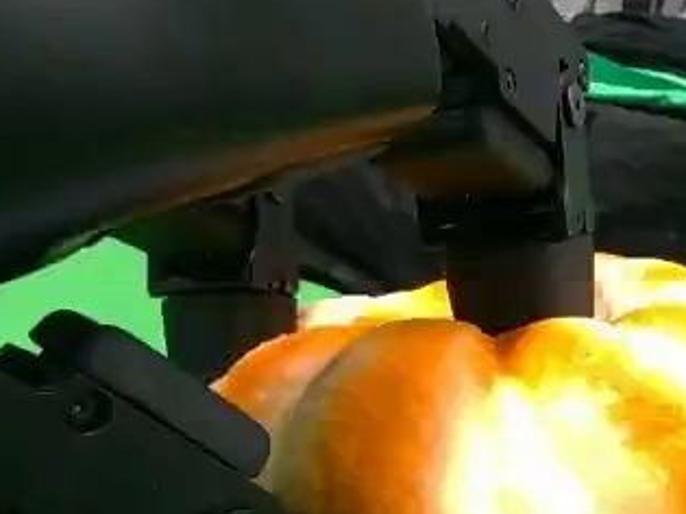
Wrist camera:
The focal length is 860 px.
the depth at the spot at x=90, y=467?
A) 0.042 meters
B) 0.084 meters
B)
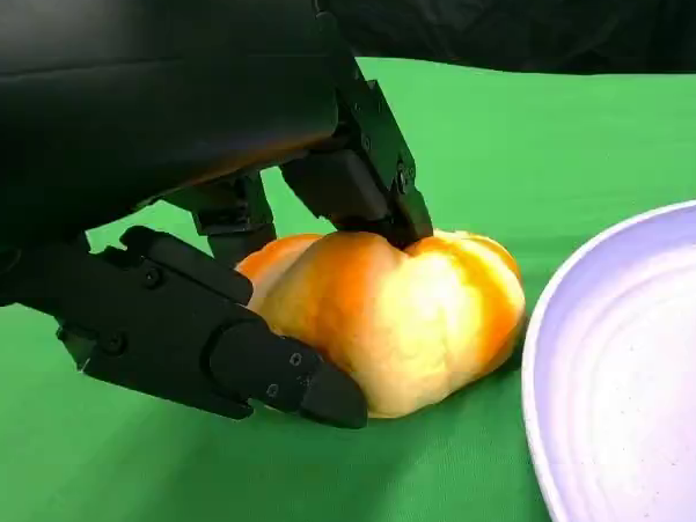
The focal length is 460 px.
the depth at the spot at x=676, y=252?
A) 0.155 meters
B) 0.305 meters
A)
